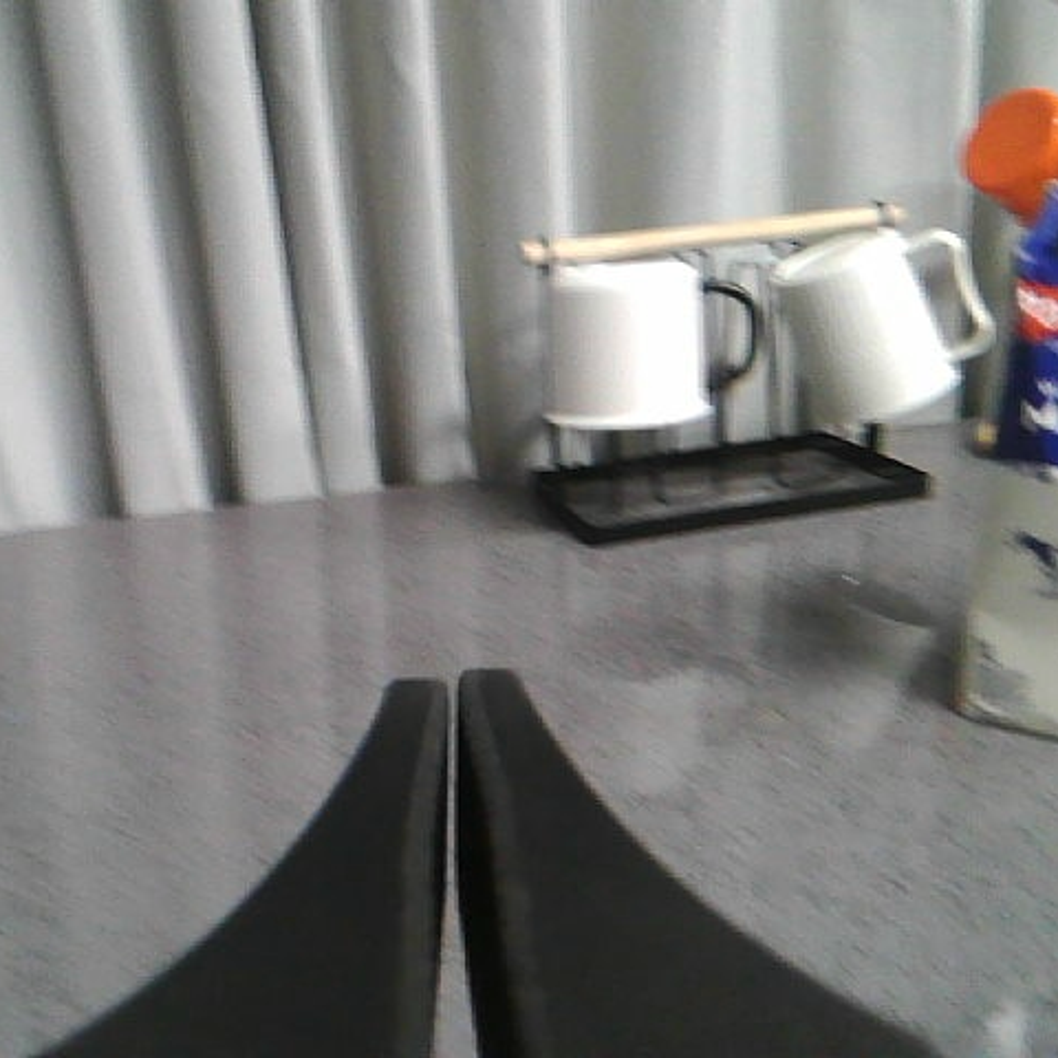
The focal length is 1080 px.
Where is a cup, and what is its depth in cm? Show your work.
Position in the image: (876, 353)
Endpoints: (860, 231), (914, 408)
Size in pixels = sqrt((914 - 860)^2 + (408 - 231)^2) = 185 px
Physical size: about 11.0 cm
Distance from the camera = focal length * physical size / size in pixels = 1080 * 11.0 / 185 = 64.2 cm
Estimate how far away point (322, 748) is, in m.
0.449
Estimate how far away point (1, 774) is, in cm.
45.3
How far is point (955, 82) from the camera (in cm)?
75.1
